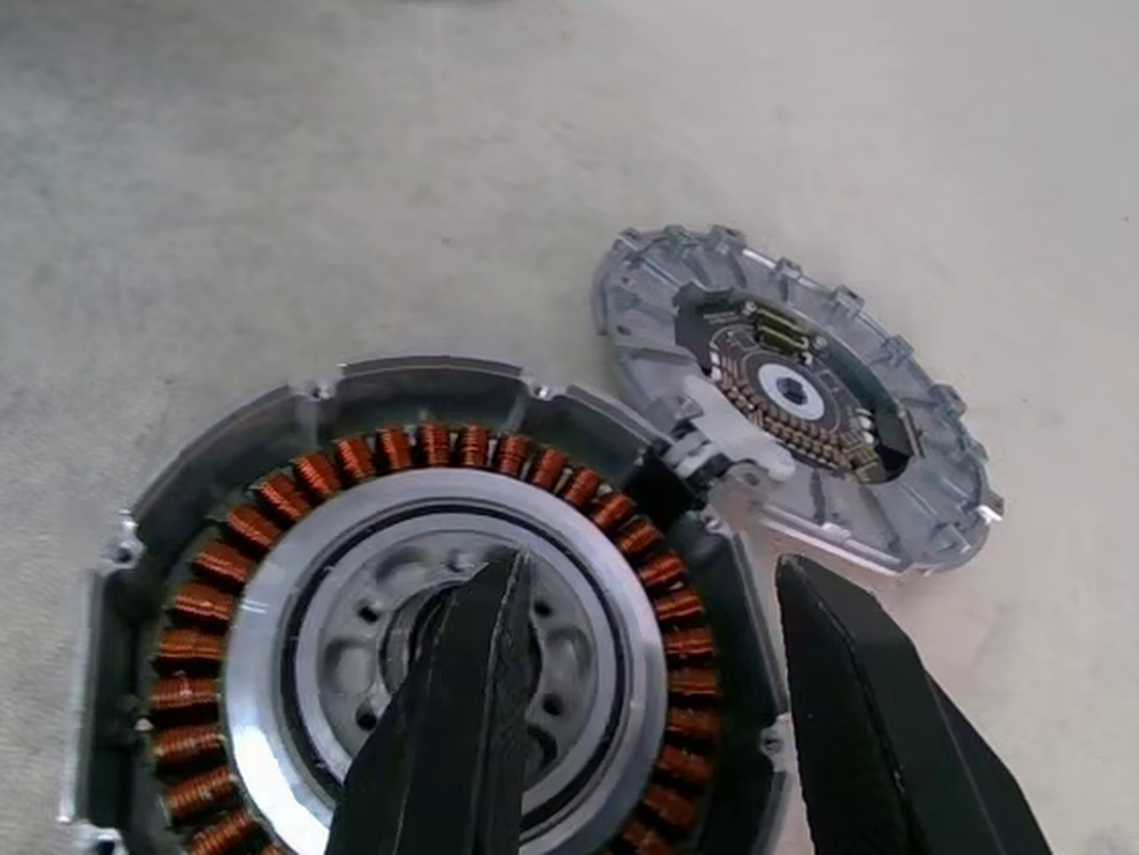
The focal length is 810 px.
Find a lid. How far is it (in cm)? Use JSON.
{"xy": [784, 393], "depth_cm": 16.4}
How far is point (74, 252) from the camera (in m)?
0.15
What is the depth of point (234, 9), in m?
0.20
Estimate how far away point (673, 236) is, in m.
0.18
